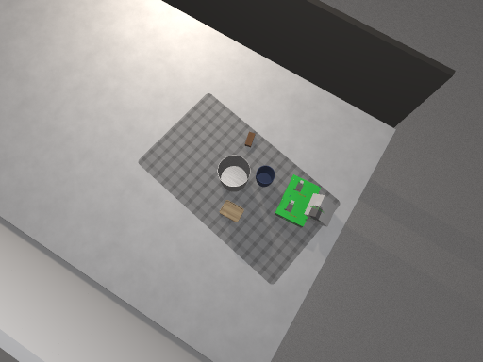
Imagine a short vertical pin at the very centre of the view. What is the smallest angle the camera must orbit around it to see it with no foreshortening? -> 76°
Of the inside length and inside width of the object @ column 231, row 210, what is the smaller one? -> 2 inches
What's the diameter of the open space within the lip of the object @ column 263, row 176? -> 2 inches
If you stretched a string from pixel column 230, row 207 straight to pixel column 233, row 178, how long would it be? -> 4 inches
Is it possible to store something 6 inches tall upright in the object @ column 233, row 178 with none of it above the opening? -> no
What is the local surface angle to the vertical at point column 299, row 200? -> 90°
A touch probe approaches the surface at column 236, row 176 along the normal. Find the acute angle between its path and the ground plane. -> 90°
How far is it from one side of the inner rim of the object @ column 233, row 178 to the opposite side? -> 4 inches
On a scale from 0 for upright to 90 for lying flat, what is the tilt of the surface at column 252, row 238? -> 90°
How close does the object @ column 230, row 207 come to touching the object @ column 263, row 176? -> 4 inches
